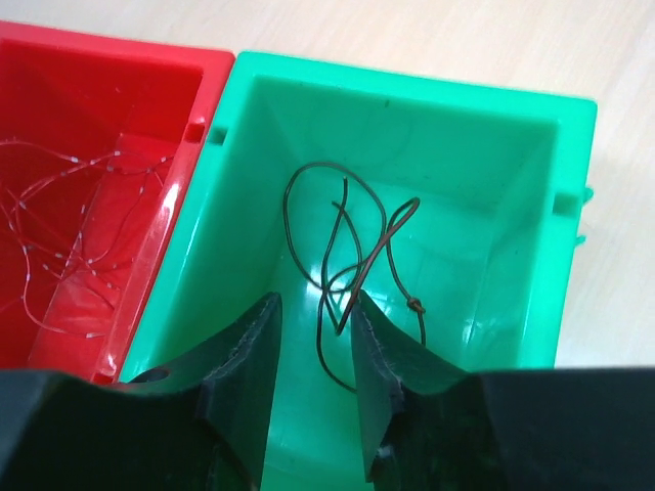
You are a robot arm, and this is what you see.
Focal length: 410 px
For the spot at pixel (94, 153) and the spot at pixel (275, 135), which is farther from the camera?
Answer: The spot at pixel (94, 153)
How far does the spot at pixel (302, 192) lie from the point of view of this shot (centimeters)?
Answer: 20.7 cm
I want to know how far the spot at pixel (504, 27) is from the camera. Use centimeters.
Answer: 21.8 cm
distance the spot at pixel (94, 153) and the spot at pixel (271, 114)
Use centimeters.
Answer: 11.4 cm
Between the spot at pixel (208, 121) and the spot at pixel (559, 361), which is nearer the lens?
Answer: The spot at pixel (208, 121)
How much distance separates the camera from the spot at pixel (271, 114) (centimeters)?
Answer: 16.2 cm
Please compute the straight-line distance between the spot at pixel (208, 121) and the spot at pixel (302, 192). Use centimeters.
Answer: 7.2 cm
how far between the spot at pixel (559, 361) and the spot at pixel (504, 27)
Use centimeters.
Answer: 17.6 cm
